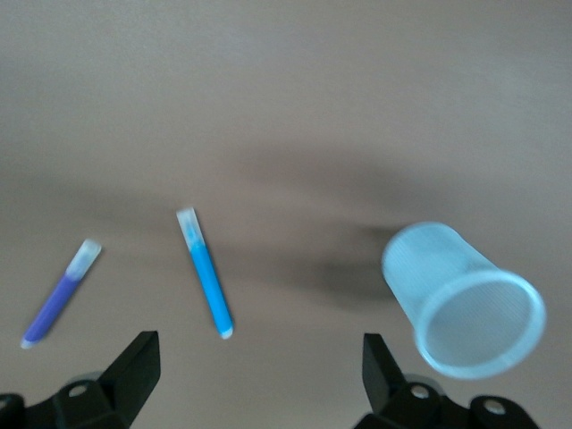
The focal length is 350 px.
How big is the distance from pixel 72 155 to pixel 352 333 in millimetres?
312

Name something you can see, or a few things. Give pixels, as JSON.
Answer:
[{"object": "blue cup", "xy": [463, 310]}]

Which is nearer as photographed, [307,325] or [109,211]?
[109,211]

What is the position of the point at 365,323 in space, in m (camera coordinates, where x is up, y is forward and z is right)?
(-0.111, 0.356, 0.079)

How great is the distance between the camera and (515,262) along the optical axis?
340 millimetres

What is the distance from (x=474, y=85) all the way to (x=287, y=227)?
0.198m

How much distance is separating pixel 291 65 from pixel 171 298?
242 millimetres

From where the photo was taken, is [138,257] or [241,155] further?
[138,257]

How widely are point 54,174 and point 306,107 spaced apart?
0.222 m

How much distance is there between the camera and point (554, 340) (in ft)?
1.230

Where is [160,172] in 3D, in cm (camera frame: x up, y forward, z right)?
(3.7, 29.8, -11.0)

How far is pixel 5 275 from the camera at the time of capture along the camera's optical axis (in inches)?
12.74

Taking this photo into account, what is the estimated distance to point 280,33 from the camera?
266 mm

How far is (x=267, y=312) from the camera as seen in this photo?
1.139 feet

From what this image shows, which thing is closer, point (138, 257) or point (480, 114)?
point (480, 114)

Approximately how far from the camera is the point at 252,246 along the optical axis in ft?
1.062

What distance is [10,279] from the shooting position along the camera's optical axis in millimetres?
325

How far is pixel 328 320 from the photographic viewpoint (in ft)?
1.158
